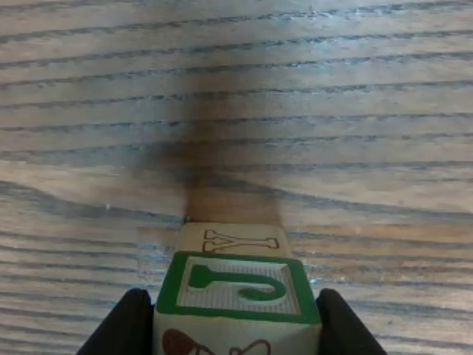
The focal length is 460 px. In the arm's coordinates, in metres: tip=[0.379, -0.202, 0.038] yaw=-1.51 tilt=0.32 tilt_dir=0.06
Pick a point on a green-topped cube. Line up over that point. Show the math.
Green-topped cube: pixel (234, 291)
Going straight down, the gripper lands at: (216, 317)
Gap right in the image: about 0.003 m
Gap up in the image: about 0.007 m
Image right, in the arm's axes = (cos(yaw), sin(yaw)) = (cos(-1.51), sin(-1.51)) = (0.061, -0.998)
Image up, in the arm's axes = (-sin(yaw), cos(yaw)) = (0.998, 0.061)
Move = gap right * image right + gap up * image up = 0.003 * (0.061, -0.998) + 0.007 * (0.998, 0.061) = (0.007, -0.003) m
New position = tip + move = (0.379, -0.202) + (0.007, -0.003) = (0.386, -0.205) m
Length of the move = sqrt(0.007^2 + (-0.003)^2) = 0.008 m
Lined up already (within 0.02 m)? 0.008 < 0.02, so yes
